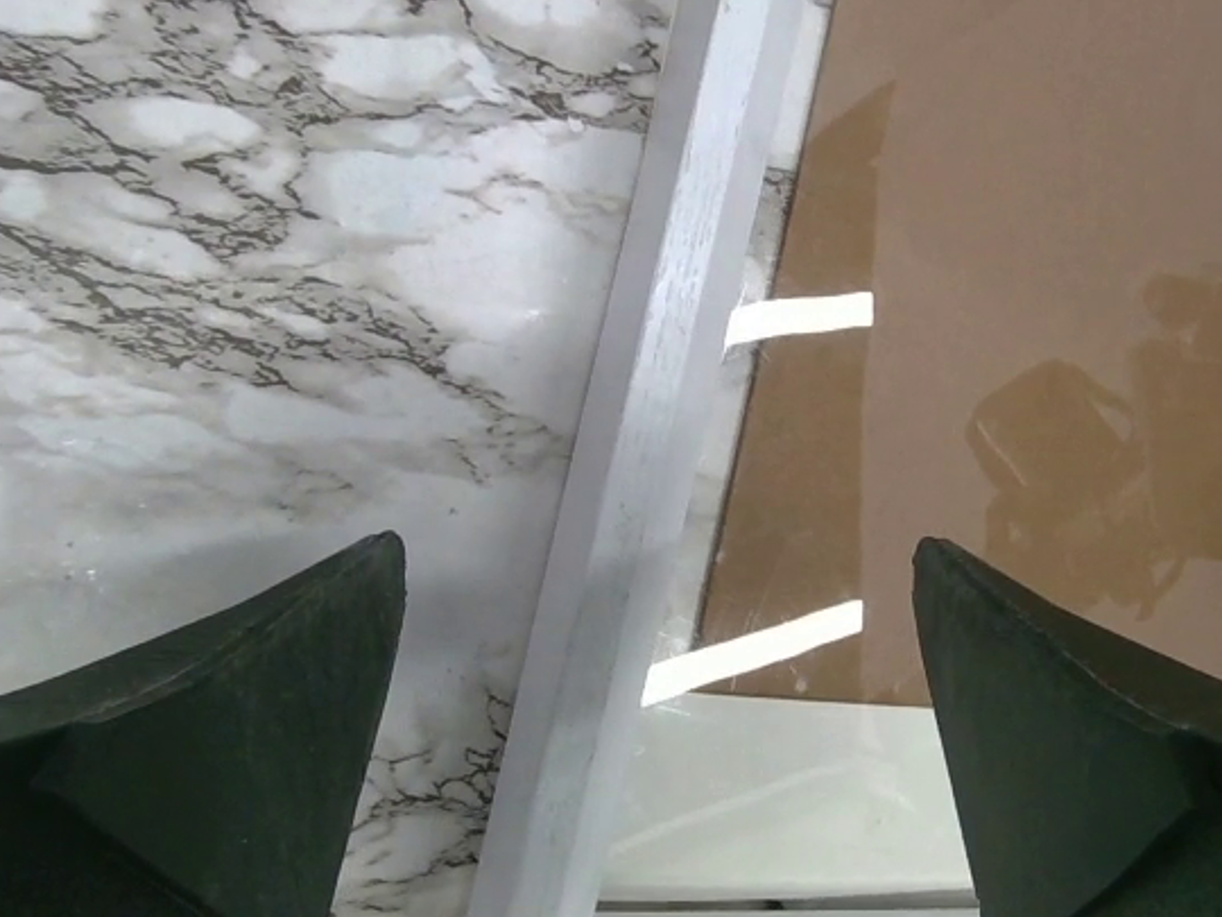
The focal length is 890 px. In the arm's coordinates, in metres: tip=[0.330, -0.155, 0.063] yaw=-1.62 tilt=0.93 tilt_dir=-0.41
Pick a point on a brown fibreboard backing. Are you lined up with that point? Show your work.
Brown fibreboard backing: at (1053, 166)
Spot straight below the gripper: (583, 531)
Error right in the picture ≈ 0.134 m
Error up in the picture ≈ 0.092 m
Picture right, in the arm's axes = (cos(yaw), sin(yaw)) = (cos(-1.62), sin(-1.62)) = (-0.049, -0.999)
Picture up, in the arm's axes = (-sin(yaw), cos(yaw)) = (0.999, -0.049)
Move = error right · picture right + error up · picture up = 0.134 · (-0.049, -0.999) + 0.092 · (0.999, -0.049) = (0.085, -0.138) m
Target = tip + move = (0.330, -0.155) + (0.085, -0.138) = (0.415, -0.293) m
Length of the move = √(0.085² + (-0.138)²) = 0.162 m
Lined up (within 0.02 m)? 0.162 ≥ 0.02, so no
